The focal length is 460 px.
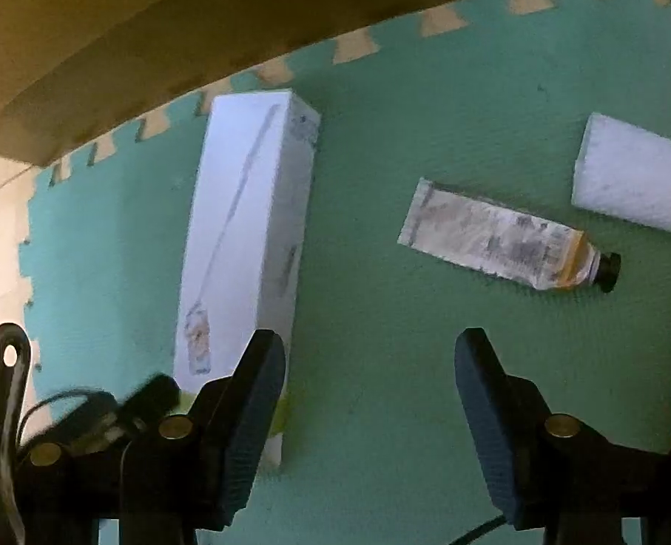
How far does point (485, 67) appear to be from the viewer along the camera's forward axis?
23.1cm

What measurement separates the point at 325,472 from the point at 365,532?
4.6 centimetres

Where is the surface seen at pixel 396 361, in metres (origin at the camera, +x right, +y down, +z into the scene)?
(0.033, 0.049, 0.244)

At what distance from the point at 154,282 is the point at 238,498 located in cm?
25.4

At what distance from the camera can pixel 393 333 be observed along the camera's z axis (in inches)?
9.64

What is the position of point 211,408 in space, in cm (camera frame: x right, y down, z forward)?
(-2.5, 2.8, 8.8)

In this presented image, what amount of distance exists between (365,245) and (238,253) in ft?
0.232

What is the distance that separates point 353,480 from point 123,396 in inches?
7.29

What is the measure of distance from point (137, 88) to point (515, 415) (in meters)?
0.294

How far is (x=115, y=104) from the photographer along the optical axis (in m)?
0.284

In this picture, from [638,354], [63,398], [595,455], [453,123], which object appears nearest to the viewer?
[595,455]

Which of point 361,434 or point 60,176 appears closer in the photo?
point 361,434

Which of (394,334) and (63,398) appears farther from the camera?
(63,398)

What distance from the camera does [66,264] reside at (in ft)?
1.124

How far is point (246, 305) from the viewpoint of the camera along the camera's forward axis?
0.226m

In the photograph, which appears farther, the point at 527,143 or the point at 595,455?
the point at 527,143

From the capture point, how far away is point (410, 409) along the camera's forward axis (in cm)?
23.9

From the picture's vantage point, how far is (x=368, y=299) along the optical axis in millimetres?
251

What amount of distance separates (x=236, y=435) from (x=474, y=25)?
0.834 ft

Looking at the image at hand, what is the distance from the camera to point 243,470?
0.084m

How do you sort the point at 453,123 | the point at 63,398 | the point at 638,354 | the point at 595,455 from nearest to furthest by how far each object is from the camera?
the point at 595,455 → the point at 638,354 → the point at 453,123 → the point at 63,398

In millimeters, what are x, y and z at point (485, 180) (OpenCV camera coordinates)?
(80, -48, 230)

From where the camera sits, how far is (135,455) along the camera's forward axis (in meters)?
0.072
